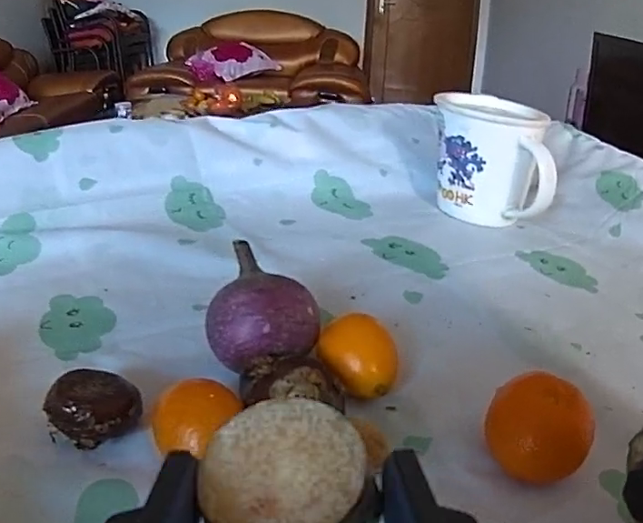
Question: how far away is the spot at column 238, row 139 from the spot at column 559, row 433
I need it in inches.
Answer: 14.4 inches

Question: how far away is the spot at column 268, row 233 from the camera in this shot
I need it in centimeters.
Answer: 39.7 centimeters

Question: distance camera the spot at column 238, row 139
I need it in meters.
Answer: 0.472 meters

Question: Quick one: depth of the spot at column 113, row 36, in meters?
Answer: 3.549 meters

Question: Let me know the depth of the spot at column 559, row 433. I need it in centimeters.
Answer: 19.3 centimeters

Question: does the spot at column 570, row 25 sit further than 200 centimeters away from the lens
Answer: yes

